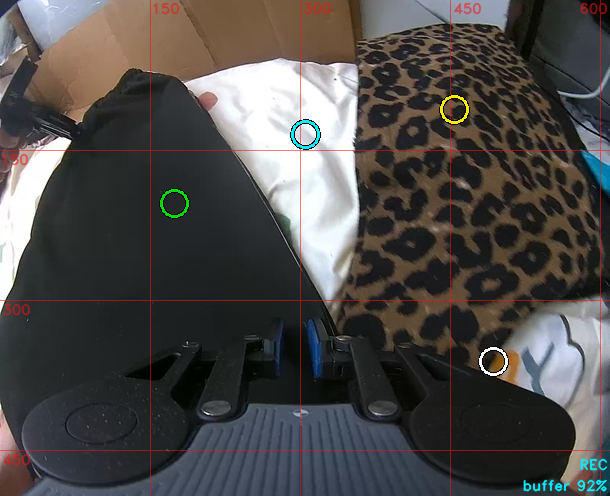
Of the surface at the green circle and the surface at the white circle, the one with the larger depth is the surface at the green circle.
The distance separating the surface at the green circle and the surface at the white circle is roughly 22.9 cm.
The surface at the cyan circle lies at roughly 24.5 cm from the camera.
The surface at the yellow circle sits 14.5 cm from the camera.
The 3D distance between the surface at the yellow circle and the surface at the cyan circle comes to 13.9 cm.
